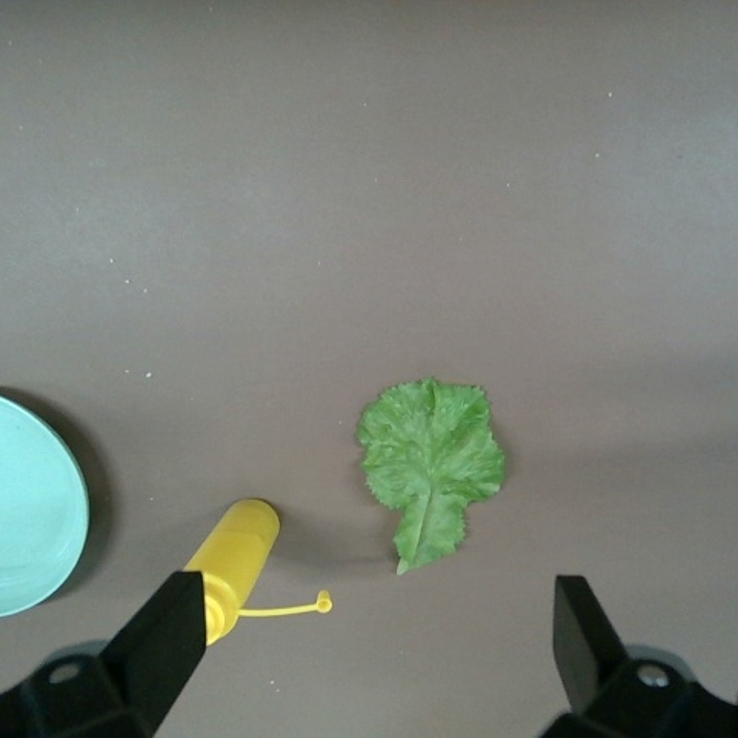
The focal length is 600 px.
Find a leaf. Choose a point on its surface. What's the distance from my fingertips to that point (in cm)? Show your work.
Where the fingertips would meet: at (386, 588), depth ≈ 16.4 cm
Leaf: at (432, 460), depth ≈ 49.5 cm
Forward = object depth − fingertip depth = 49.5 − 16.4 = 33.1 cm
Right of the fingertips ≈ 1.7 cm
Down from the fingertips ≈ 1.4 cm
Total distance = √(forward² + right² + down²) = √(33.1² + 1.7² + 1.4²) = 33.2 cm
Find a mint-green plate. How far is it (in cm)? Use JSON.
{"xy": [9, 514], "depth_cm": 50.0}
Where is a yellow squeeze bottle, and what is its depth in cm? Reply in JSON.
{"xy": [231, 557], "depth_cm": 41.1}
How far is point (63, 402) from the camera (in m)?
0.49
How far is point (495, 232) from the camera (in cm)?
47.3
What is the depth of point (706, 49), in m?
0.45
